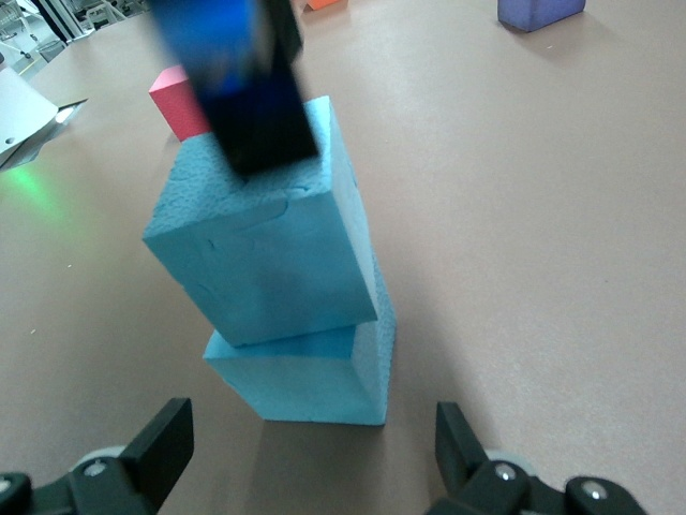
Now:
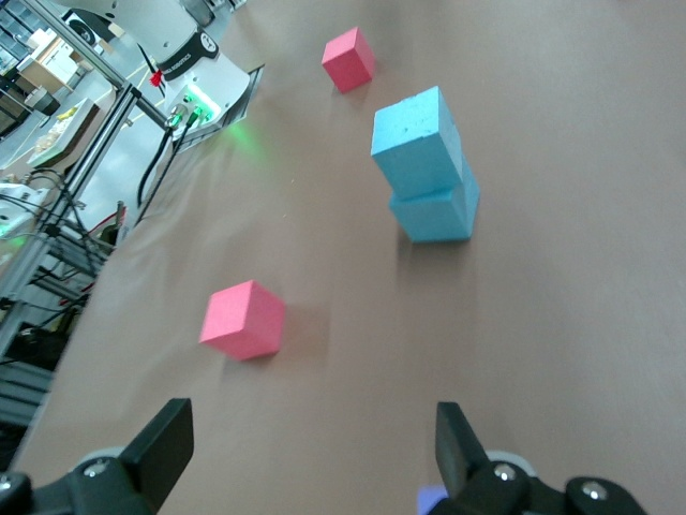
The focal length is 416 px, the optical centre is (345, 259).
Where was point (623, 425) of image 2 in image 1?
out of view
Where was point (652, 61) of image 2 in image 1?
[632, 134]
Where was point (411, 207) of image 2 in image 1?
[257, 364]
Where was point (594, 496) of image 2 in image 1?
on the gripper
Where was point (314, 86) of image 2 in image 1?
[145, 129]
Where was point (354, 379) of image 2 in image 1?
out of view
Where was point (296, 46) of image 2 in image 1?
[134, 82]
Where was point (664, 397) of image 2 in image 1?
out of view
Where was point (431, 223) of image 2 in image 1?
[304, 394]
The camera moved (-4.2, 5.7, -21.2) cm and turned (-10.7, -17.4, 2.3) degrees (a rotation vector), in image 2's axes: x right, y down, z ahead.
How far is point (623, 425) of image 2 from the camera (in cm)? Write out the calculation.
In image 1: out of view, so can't triangulate
Depth by eye ≈ 25.9 cm
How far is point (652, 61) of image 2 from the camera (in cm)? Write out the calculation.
In image 1: (632, 134)
Lens distortion: small
With the camera's turn undone = (632, 134) rotated by (10.7, 17.4, -2.3) degrees = (918, -43)
Disparity in x = 918 - 652 = 266 px
Pixels from centre = 918 - 345 = 573 px
Depth = (focal length × move right - pixels from centre × move ahead) / disparity = (416 × (-4.2) - 573 × (-21.2)) / 266 = (-1747.2 - (-12147.6)) / 266 = 10400.4 / 266 = 39.1 cm
